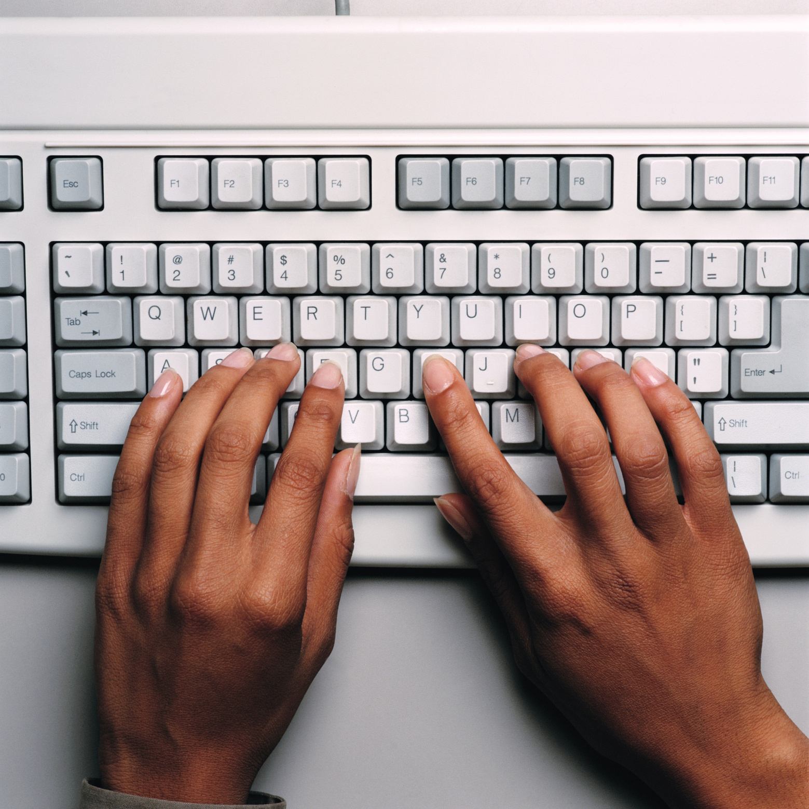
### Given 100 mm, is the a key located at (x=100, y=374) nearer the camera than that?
No.

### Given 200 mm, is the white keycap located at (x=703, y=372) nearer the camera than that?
No.

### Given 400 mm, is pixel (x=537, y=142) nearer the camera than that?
Yes.

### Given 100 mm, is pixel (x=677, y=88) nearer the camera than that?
No.

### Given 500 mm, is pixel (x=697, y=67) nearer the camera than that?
Yes.

